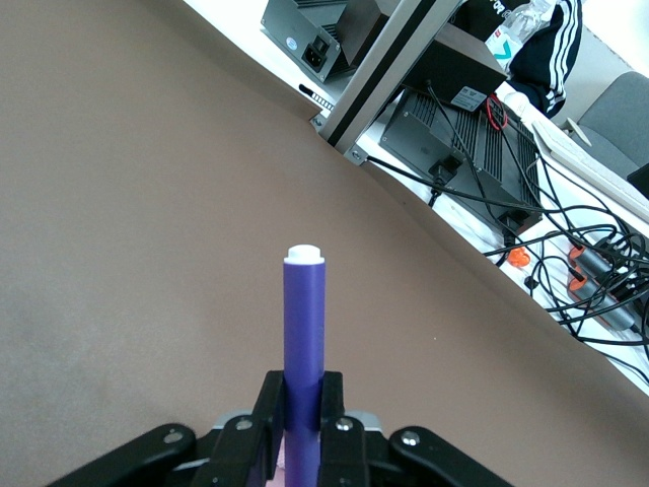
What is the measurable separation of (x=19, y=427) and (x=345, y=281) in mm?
239

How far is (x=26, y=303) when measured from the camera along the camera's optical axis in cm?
22.6

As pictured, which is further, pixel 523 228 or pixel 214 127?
pixel 523 228

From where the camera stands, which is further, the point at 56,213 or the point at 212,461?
the point at 56,213

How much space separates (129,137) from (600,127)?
198.9cm

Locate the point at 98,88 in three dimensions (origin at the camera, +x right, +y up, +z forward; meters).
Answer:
(-0.198, 0.137, 0.337)

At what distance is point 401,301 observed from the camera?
37.5cm

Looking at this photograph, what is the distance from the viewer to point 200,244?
0.302 m

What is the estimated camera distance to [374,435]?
12.0 centimetres

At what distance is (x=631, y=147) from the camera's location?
172.3 cm

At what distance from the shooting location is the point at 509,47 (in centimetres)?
82.7

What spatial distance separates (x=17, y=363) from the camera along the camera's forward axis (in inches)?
8.24

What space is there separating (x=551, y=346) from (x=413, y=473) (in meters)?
0.429

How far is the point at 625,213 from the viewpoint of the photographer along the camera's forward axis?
0.883 metres

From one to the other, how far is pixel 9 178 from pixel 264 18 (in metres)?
0.386

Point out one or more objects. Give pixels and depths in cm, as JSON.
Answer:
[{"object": "slim purple marker pen", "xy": [302, 355], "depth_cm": 14.0}]

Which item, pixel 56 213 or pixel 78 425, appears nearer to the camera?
pixel 78 425

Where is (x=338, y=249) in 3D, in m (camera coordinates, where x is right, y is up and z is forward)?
(0.010, -0.001, 0.370)
